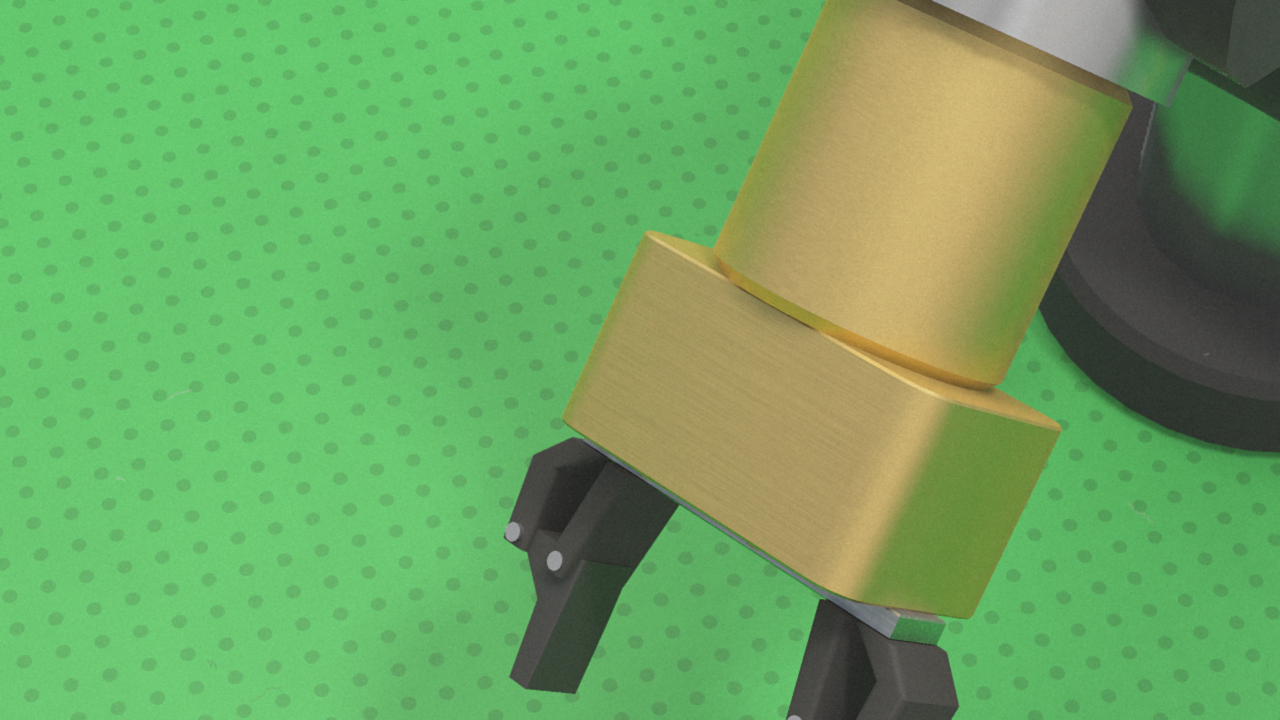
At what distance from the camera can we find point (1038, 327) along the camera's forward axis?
2.940ft

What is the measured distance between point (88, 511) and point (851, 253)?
331mm

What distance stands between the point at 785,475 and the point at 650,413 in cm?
4.0

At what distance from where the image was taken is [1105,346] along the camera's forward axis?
863 millimetres

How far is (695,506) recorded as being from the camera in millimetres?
622

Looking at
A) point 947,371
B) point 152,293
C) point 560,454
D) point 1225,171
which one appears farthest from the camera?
point 152,293

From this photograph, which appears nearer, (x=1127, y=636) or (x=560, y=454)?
(x=560, y=454)

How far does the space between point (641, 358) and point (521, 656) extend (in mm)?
82

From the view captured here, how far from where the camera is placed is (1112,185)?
88.4 cm

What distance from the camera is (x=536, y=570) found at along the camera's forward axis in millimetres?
673

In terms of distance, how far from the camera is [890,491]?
0.596 meters

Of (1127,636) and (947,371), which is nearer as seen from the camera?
(947,371)

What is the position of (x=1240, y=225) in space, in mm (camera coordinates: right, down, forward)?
(173, -39, 834)

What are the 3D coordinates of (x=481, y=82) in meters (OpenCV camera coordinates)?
(-0.052, -0.091, 0.949)

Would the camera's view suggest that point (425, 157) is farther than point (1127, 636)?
Yes

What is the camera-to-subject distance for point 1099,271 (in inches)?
34.06

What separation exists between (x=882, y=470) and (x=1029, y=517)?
271mm

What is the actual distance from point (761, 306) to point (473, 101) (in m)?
0.343

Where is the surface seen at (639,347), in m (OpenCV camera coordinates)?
(0.000, -0.003, 0.638)

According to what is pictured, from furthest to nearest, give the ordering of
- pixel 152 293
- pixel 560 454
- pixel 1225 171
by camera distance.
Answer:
pixel 152 293
pixel 1225 171
pixel 560 454

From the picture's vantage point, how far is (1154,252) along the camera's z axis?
870 mm

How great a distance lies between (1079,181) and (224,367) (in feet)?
1.148

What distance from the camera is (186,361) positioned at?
0.884m
